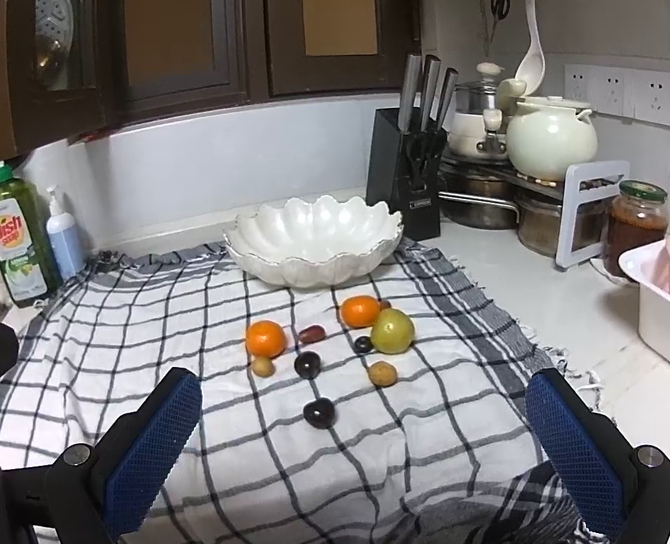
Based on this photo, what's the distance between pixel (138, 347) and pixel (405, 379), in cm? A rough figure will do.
33 cm
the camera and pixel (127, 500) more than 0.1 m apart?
no
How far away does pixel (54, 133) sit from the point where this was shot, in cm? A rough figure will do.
44 cm
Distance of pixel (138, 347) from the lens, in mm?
465 mm
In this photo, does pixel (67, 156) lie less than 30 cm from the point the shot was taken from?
no
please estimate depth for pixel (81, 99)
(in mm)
503 mm
